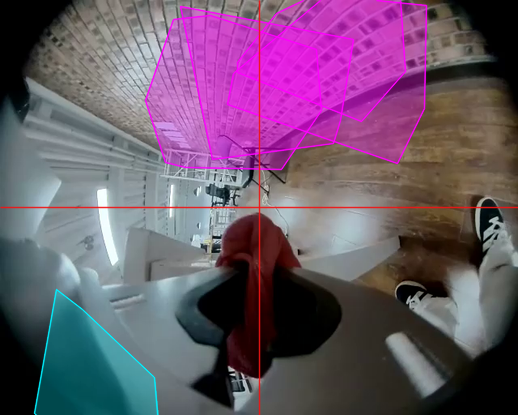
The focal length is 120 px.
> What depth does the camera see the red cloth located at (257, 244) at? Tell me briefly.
About 101 millimetres.
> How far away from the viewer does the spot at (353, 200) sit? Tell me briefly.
About 583 millimetres.
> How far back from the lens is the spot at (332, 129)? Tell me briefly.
Looks like 721 millimetres.
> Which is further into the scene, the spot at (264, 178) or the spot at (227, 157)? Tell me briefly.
Farther: the spot at (264, 178)
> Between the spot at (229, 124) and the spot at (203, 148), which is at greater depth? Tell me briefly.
The spot at (203, 148) sits farther back.
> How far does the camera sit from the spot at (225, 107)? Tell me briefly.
Looks like 824 millimetres.
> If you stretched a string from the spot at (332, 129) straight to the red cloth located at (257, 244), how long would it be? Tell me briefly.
983 millimetres
